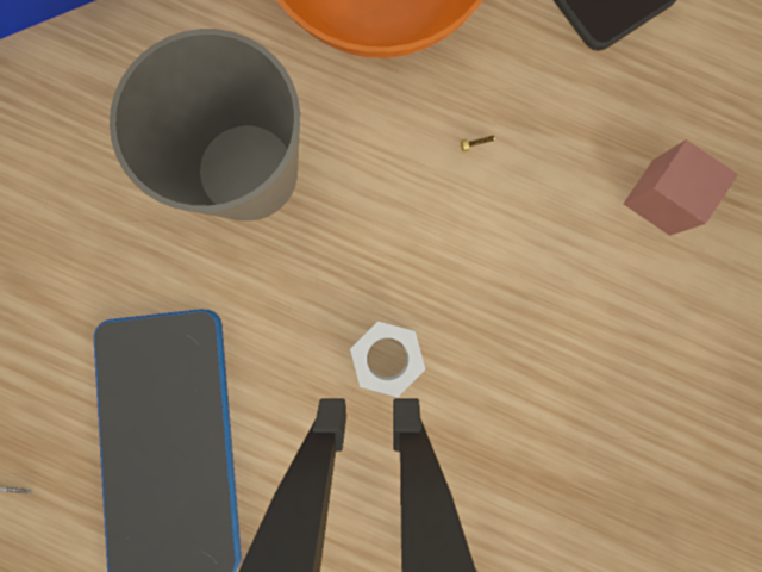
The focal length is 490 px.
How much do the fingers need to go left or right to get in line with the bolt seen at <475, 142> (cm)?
right: 5.8
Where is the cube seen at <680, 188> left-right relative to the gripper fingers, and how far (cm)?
right: 16.9
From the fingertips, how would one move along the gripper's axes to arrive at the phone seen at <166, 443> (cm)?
left: 12.4, down: 11.0, forward: 9.4
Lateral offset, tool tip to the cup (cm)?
left: 10.5
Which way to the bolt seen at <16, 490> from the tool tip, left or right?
left
